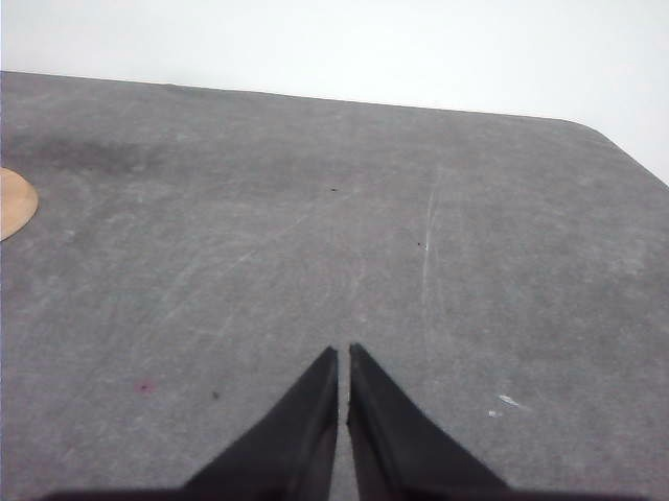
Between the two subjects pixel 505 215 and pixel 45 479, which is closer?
pixel 45 479

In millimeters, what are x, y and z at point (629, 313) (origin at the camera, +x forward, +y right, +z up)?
(335, 202, -46)

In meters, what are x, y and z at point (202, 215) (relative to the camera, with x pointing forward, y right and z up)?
(0.391, -0.117, 0.028)

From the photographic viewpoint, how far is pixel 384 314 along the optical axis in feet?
1.016

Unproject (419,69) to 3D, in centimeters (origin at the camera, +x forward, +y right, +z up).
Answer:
(67.0, 10.7, 25.4)

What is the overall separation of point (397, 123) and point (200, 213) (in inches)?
13.23

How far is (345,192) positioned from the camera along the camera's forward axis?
0.451 meters

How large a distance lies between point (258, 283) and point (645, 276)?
0.303 metres

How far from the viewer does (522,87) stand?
2.238 feet

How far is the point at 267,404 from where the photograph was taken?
0.243m

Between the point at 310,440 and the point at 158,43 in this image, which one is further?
the point at 158,43

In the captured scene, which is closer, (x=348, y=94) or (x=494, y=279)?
(x=494, y=279)

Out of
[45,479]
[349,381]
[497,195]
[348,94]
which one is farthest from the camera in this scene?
[348,94]

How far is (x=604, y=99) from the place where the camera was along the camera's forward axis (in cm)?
69.2

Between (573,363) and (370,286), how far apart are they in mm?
135

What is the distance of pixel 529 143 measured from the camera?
616 mm

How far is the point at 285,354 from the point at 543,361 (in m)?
0.155

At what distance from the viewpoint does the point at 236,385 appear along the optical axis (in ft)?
0.824

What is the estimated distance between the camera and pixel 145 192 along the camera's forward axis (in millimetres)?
414

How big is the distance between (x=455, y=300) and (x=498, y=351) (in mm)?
50

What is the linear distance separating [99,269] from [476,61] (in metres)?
0.562

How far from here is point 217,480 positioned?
0.224 ft

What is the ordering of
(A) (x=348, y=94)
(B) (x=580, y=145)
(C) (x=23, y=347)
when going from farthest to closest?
1. (A) (x=348, y=94)
2. (B) (x=580, y=145)
3. (C) (x=23, y=347)
